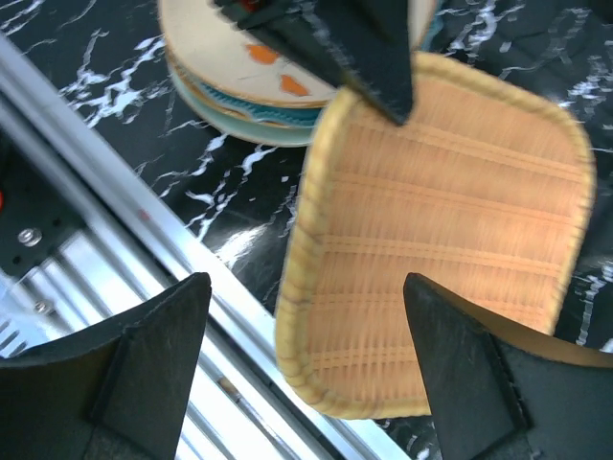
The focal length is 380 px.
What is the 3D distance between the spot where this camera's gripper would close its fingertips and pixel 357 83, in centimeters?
8.2

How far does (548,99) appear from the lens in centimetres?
29.9

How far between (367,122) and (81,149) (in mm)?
258

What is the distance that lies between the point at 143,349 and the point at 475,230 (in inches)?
7.99

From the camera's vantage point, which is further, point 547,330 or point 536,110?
point 547,330

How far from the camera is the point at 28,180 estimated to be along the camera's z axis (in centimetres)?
30.0

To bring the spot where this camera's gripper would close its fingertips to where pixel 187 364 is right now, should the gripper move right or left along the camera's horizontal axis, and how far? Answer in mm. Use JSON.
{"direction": "left", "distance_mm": 39}

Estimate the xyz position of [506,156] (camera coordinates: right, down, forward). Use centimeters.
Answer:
(12.0, -4.7, 22.7)

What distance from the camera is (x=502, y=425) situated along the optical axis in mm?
75

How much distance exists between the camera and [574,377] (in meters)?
0.05

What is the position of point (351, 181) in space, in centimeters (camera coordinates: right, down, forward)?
(1.9, -2.5, 17.7)

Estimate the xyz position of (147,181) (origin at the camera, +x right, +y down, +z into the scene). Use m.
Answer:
(-0.132, -0.042, 0.302)

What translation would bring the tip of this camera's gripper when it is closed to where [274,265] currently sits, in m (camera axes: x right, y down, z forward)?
(-0.025, 0.005, 0.136)

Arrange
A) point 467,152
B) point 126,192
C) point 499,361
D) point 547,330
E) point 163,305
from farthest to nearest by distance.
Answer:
point 126,192 > point 547,330 > point 467,152 > point 163,305 > point 499,361

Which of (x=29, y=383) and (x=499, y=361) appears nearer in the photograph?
(x=29, y=383)

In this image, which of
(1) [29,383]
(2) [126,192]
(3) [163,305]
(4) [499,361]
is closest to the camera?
(1) [29,383]

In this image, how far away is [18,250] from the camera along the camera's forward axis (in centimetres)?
29.0

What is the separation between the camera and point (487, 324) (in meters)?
0.09

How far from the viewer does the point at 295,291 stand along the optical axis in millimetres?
166

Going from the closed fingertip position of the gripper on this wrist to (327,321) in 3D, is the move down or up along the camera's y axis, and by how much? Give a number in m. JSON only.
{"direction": "down", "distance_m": 0.022}

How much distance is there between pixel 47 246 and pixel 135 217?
2.77 inches

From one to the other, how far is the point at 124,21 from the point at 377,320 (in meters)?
0.34

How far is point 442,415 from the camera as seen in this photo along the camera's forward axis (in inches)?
4.30

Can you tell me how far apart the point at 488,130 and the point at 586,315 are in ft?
0.54

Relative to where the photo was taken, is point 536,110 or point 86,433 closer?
point 86,433

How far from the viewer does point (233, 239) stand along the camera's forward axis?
290mm

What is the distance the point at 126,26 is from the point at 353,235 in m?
0.30
